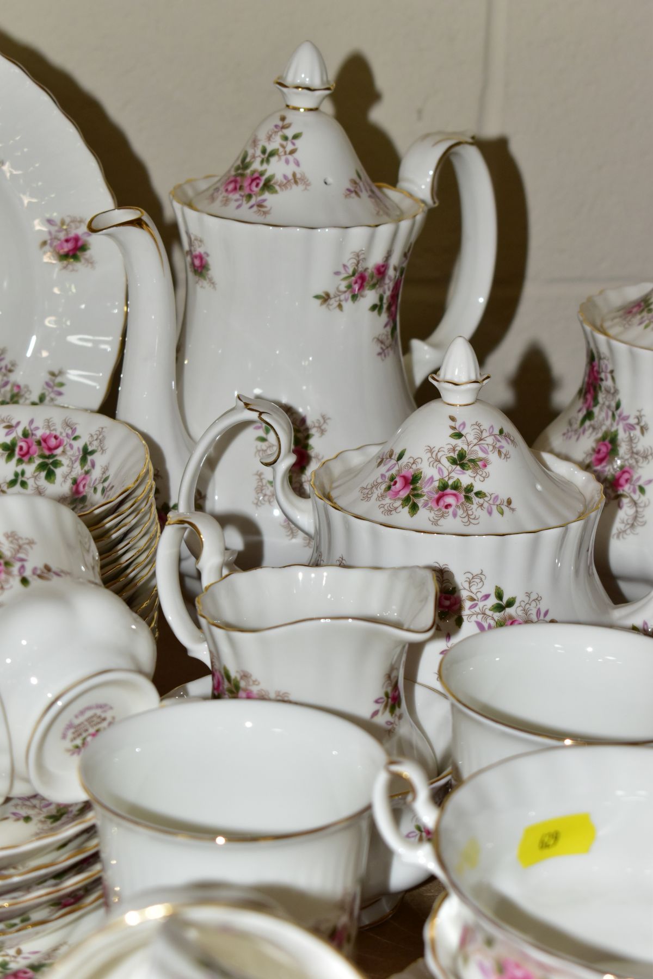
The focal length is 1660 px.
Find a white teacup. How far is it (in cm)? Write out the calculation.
Location: (238, 806)
Edges: (82, 776), (370, 829)
Apparent span = sqrt((370 - 82)^2 + (829 - 776)^2) = 293 px
True span: about 9.1 cm
Distance = focal length * true span / apparent span = 1660 * 9.1 / 293 = 51.6 cm
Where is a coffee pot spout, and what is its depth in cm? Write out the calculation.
Location: (150, 346)
Edges: (129, 208), (170, 504)
Apparent span = sqrt((170 - 129)^2 + (504 - 208)^2) = 299 px
True span: about 12.3 cm
Distance = focal length * true span / apparent span = 1660 * 12.3 / 299 = 68.3 cm
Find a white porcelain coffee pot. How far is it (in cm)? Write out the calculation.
Location: (292, 303)
Edges: (166, 507), (429, 135)
Apparent span = sqrt((429 - 166)^2 + (507 - 135)^2) = 456 px
True span: about 18.8 cm
Distance = focal length * true span / apparent span = 1660 * 18.8 / 456 = 68.4 cm
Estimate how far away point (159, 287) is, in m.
0.679
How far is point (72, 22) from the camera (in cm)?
77.5
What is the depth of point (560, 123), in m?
0.892
